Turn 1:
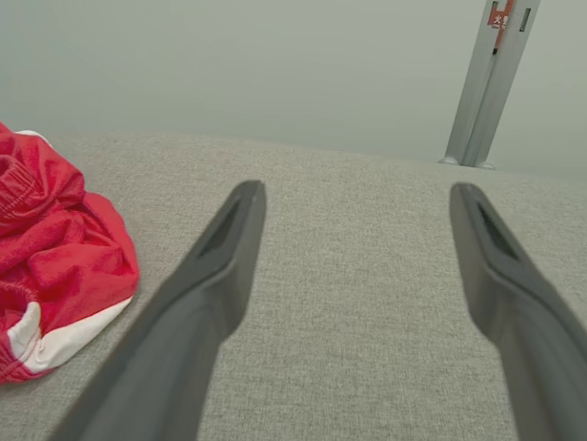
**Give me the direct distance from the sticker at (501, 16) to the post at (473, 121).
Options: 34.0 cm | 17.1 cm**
17.1 cm

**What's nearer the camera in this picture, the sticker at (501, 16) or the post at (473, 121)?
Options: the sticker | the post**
the sticker

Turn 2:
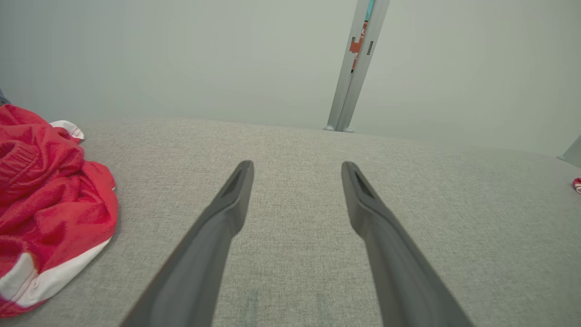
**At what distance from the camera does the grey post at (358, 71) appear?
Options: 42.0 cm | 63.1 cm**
63.1 cm

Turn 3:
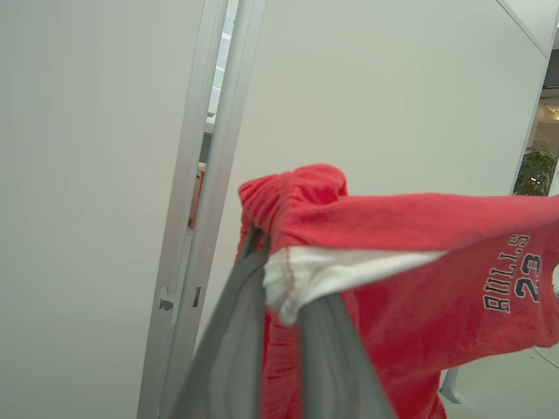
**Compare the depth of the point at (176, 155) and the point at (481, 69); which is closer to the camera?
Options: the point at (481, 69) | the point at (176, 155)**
the point at (176, 155)

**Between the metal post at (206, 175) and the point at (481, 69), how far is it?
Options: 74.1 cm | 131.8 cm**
74.1 cm

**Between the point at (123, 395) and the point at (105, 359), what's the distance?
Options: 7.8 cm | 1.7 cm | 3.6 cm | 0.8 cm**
7.8 cm

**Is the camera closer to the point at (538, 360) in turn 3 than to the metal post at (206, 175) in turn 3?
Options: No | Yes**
No

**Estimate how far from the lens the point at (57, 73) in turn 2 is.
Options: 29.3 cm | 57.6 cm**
57.6 cm

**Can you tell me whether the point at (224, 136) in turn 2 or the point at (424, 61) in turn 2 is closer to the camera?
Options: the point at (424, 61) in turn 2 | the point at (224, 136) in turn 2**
the point at (224, 136) in turn 2

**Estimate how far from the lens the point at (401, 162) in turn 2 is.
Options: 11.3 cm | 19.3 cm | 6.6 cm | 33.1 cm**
33.1 cm

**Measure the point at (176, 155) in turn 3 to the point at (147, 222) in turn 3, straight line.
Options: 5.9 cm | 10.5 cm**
10.5 cm

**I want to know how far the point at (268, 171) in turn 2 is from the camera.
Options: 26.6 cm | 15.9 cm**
26.6 cm

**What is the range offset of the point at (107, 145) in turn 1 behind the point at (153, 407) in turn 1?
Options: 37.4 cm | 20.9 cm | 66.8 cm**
37.4 cm

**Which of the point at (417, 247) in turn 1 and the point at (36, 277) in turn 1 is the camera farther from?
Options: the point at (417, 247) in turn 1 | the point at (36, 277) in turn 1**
the point at (417, 247) in turn 1

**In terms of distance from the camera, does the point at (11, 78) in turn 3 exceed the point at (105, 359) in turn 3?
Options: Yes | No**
No

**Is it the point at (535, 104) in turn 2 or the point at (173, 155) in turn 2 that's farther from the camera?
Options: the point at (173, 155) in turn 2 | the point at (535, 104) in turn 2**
the point at (535, 104) in turn 2

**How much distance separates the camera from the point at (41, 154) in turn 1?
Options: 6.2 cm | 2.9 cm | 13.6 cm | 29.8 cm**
29.8 cm

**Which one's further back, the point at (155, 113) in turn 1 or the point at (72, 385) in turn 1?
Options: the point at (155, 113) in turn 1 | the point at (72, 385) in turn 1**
the point at (155, 113) in turn 1

